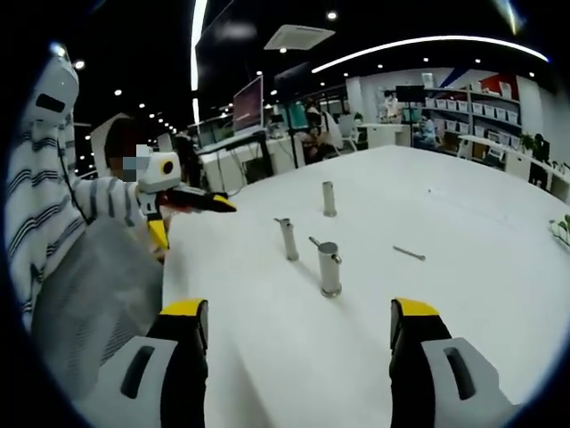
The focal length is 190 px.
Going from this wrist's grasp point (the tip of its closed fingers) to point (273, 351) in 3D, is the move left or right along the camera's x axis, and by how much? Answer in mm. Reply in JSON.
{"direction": "left", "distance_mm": 23}

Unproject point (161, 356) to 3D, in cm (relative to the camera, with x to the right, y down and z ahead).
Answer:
(-7.4, 7.7, 6.4)

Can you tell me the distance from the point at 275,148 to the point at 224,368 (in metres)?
2.12

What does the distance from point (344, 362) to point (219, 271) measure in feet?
0.70

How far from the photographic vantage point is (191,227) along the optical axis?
42.3 centimetres

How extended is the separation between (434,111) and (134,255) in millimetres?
5538

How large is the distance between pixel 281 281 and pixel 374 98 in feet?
19.74

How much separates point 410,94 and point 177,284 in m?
4.14

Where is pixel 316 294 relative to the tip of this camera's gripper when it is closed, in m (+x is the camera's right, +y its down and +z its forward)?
(0.022, 0.025, 0.079)

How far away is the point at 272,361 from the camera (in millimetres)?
138

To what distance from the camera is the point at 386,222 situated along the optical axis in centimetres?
30.5

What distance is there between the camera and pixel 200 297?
0.724 feet

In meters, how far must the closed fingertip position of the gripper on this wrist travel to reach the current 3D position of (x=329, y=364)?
0.07

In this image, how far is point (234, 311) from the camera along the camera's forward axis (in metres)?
0.20

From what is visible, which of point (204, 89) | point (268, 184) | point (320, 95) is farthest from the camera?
point (320, 95)

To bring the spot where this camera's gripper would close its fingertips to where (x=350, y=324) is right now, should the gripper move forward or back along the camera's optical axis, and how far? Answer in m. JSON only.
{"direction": "forward", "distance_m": 0.037}

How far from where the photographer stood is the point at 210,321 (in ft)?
0.61

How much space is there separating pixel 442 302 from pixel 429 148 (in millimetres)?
4296

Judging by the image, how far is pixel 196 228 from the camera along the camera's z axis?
414 millimetres

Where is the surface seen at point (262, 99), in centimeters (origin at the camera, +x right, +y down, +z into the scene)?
(-12.5, -46.8, 63.3)

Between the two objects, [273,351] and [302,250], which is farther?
[302,250]

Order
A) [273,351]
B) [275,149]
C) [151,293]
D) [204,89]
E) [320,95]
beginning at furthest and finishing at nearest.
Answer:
[320,95] → [204,89] → [275,149] → [151,293] → [273,351]

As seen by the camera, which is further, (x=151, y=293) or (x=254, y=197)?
(x=254, y=197)

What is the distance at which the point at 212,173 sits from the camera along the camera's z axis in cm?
192.9

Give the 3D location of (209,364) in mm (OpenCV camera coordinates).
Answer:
(-85, 146, 135)

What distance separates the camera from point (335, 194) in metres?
0.45

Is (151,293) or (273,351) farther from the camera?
(151,293)
